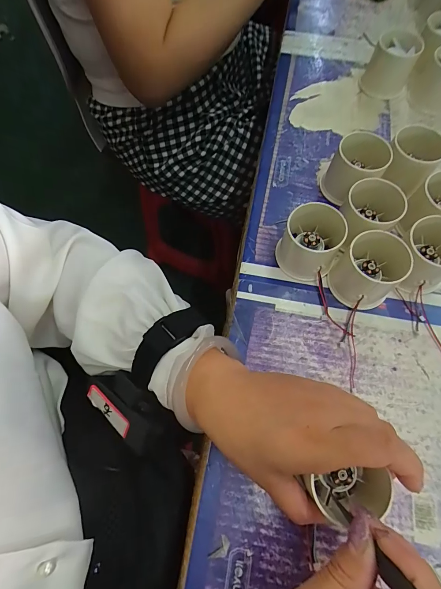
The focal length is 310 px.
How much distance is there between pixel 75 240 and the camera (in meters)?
0.272

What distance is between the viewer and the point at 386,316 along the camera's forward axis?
0.287 meters

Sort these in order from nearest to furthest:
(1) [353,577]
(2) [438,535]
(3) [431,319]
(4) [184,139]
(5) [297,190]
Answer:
1. (1) [353,577]
2. (2) [438,535]
3. (3) [431,319]
4. (5) [297,190]
5. (4) [184,139]

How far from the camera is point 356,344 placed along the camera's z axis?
0.276m

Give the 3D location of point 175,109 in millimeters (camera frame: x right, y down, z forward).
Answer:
(-74, -303, 506)

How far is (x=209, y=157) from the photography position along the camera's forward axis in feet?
1.728

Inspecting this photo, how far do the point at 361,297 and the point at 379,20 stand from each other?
17.79 inches

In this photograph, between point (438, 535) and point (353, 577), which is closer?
point (353, 577)

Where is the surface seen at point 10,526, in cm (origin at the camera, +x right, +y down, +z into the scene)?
(-11.7, 12.9, 17.3)

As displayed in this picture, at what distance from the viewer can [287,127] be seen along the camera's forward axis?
1.233 ft

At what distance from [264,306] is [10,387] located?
204 millimetres

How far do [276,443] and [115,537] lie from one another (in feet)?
0.570

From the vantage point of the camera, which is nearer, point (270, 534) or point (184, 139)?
point (270, 534)

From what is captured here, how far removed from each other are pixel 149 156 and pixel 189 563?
0.553 meters

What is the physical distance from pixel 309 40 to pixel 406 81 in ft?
0.486

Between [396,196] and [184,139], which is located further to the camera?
[184,139]

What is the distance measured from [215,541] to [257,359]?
5.37 inches

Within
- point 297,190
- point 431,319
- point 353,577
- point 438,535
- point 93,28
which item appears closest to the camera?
point 353,577

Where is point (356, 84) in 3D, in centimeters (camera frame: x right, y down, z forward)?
(17.7, -27.3, 40.2)

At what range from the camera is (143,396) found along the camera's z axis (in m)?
0.235

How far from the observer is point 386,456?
0.560 ft

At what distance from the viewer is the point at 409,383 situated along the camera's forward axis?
26.4 cm

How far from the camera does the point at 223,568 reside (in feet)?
0.714
